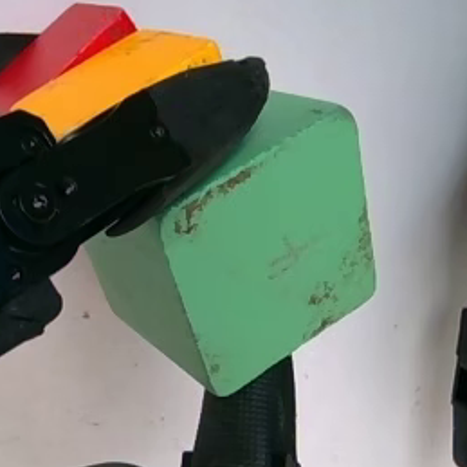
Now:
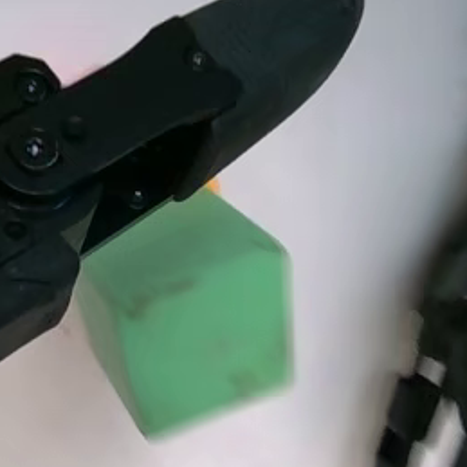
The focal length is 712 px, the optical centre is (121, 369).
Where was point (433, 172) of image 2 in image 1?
[464, 69]
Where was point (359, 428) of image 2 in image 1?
[427, 375]
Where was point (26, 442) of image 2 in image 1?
[64, 450]
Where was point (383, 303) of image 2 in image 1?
[431, 230]
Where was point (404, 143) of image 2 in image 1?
[426, 41]
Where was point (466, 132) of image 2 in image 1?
out of view
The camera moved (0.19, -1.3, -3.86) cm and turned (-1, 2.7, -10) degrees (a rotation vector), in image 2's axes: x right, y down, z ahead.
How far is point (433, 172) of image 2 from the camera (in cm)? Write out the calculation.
In image 1: (464, 69)
Lens distortion: small
Without the rotation = (464, 69) rotated by (1, -2.7, 10) degrees = (473, 122)
Shift in y = 122 − 172 = -50 px
Pixels from centre = 122 − 369 = -247 px
Depth = (focal length × move down − pixels from centre × move ahead) / shift = (712 × (-1.3) − (-247) × (-3.86)) / (-50) = (-925.6 − 953.42) / (-50) = -1879.02 / (-50) = 37.6 cm
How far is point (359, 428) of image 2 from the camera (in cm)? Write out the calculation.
In image 1: (427, 375)
Lens distortion: small
Without the rotation = (427, 375) rotated by (1, -2.7, 10) degrees = (384, 412)
Shift in x = 384 − 359 = 25 px
Pixels from centre = 384 − 121 = 263 px
Depth = (focal length × move right − pixels from centre × move ahead) / shift = (712 × 0.19 − 263 × (-3.86)) / 25 = (135.28 − (-1015.18)) / 25 = 1150.46 / 25 = 46.0 cm
